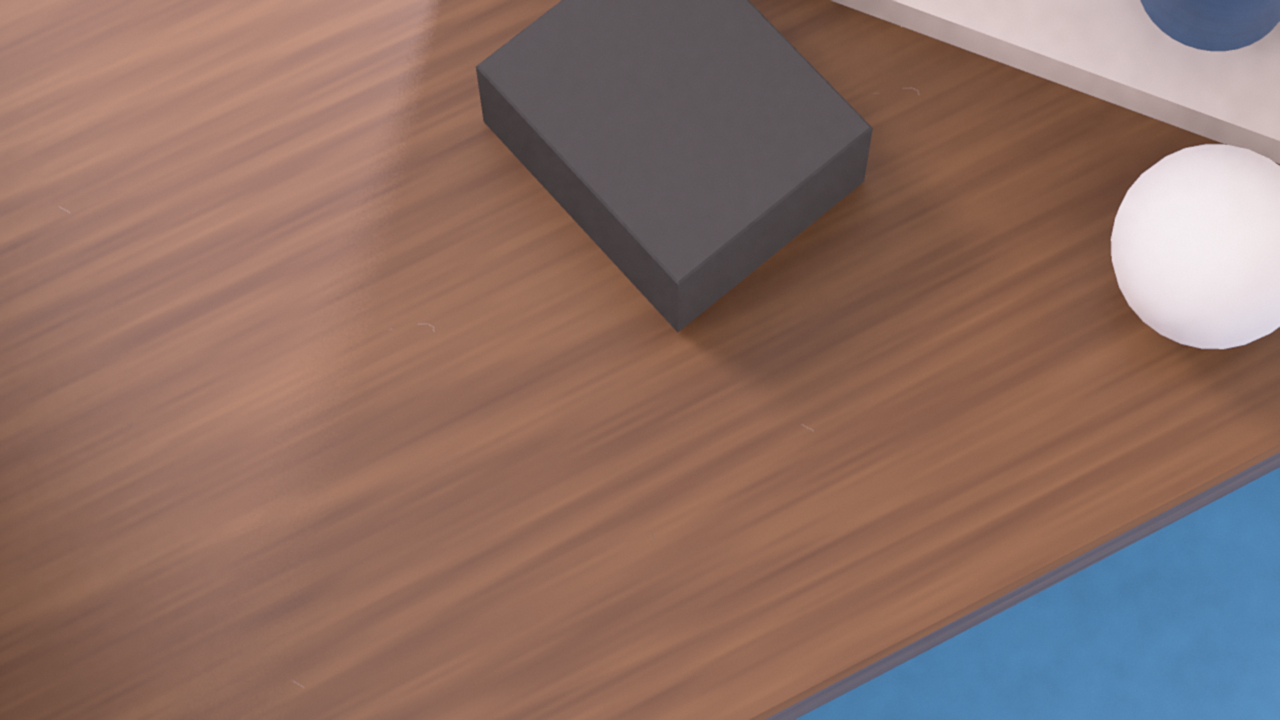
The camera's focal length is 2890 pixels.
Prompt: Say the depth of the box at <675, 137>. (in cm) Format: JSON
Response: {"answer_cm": 94.5}

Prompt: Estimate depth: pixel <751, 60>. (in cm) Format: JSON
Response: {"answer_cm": 95.4}

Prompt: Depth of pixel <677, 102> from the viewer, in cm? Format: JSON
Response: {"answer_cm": 95.0}

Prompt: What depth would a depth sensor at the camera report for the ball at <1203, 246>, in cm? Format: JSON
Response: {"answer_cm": 91.2}

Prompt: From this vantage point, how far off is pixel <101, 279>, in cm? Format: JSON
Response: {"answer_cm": 97.9}

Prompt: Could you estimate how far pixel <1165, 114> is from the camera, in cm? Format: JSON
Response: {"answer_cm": 99.1}

